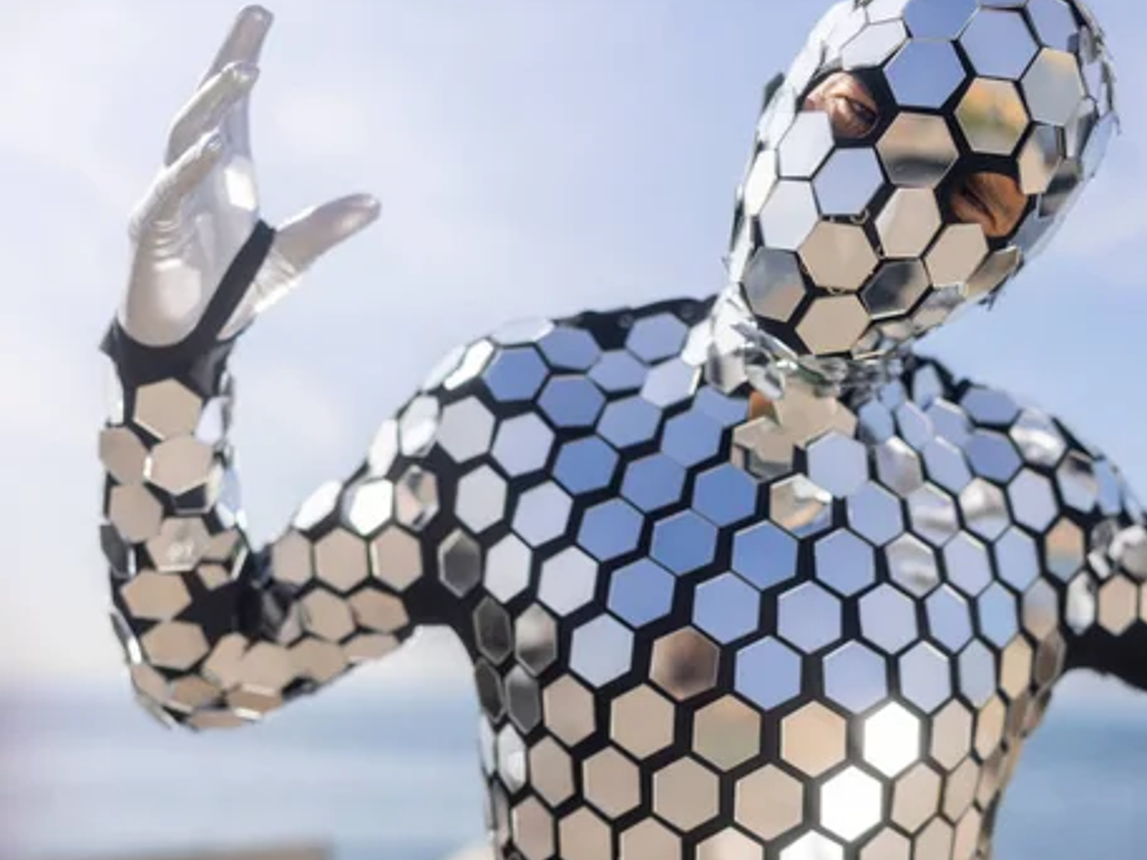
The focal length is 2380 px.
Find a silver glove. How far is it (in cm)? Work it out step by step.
Pixel: (220, 212)
Opposite edges: (179, 343), (265, 8)
Apparent size = √((265 - 179)² + (343 - 8)²) = 346 px
True size ≈ 18.5 cm
Distance from the camera = focal length × true size / apparent size = 2380 × 18.5 / 346 = 127.3 cm
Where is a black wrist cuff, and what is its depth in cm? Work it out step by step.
Pixel: (202, 333)
Opposite edges: (124, 380), (275, 235)
Apparent size = √((275 - 124)² + (380 - 235)²) = 209 px
True size ≈ 11.4 cm
Distance from the camera = focal length × true size / apparent size = 2380 × 11.4 / 209 = 129.8 cm
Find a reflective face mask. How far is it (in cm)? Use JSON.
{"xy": [921, 139], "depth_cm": 124.2}
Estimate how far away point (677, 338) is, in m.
1.458
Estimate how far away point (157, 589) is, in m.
1.360
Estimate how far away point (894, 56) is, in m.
1.255
